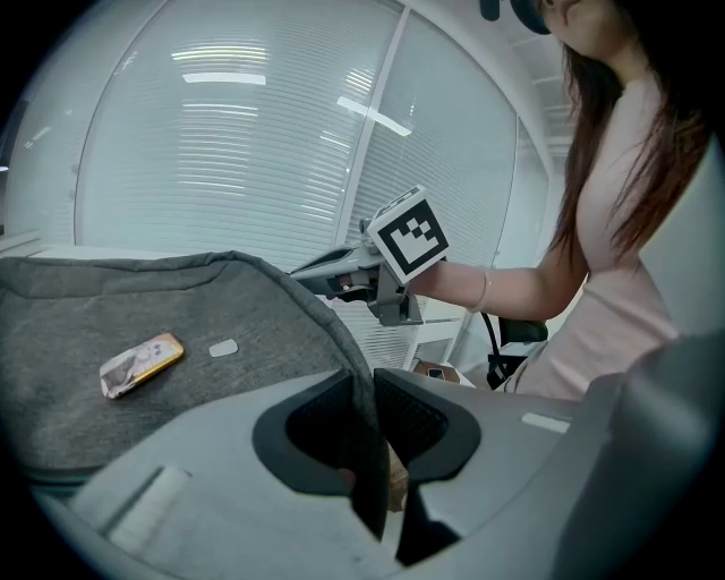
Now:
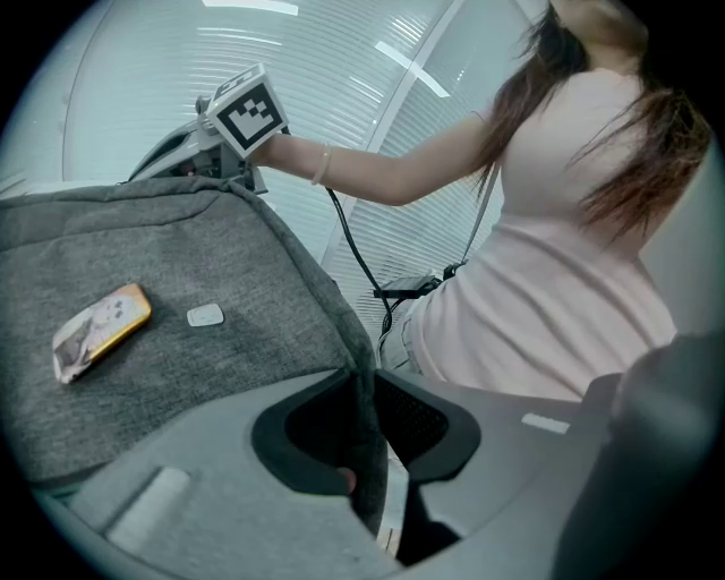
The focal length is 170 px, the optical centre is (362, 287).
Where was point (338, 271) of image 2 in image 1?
[340, 315]
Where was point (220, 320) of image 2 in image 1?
[235, 349]
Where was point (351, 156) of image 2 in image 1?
moved
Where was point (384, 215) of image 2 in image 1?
hidden
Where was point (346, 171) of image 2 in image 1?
moved
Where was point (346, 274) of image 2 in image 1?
[348, 317]
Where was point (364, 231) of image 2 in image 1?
hidden
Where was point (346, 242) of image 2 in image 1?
hidden
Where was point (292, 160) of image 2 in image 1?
moved
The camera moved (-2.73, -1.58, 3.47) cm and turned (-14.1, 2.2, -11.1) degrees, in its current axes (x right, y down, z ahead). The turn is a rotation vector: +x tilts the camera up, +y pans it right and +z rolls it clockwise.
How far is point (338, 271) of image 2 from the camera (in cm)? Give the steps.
In image 1: (340, 315)
Lens distortion: small
Corrected for the turn = (340, 315) rotated by (14.1, -2.2, 11.1) degrees = (333, 268)
Shift in x = 333 - 338 = -5 px, too small to triangulate
Estimated depth ≈ 67.5 cm
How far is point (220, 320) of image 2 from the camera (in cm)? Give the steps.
In image 1: (235, 349)
Lens distortion: too large to triangulate
Estimated depth ≈ 7.9 cm
